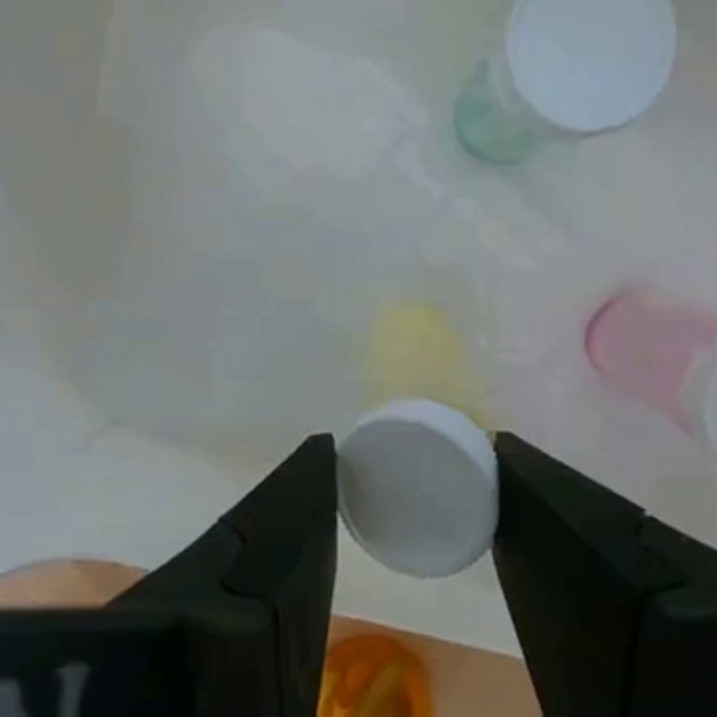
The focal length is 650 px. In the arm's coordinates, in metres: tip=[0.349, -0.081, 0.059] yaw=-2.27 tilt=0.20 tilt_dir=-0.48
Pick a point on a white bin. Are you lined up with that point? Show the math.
White bin: pixel (217, 189)
Spot straight below the gripper: (415, 467)
Offset right in the image ≈ -0.048 m
Offset up in the image ≈ 0.051 m
Image right, in the arm's axes = (cos(yaw), sin(yaw)) = (cos(-2.27), sin(-2.27)) = (-0.644, -0.765)
Image up, in the arm's axes = (-sin(yaw), cos(yaw)) = (0.765, -0.644)
Move = offset right · image right + offset up · image up = -0.048 · (-0.644, -0.765) + 0.051 · (0.765, -0.644) = (0.070, 0.004) m
Goal = tip + move = (0.349, -0.081) + (0.070, 0.004) = (0.419, -0.077) m
Length of the move = √(0.070² + 0.004²) = 0.070 m
Lined up (within 0.02 m)? 0.070 ≥ 0.02, so no
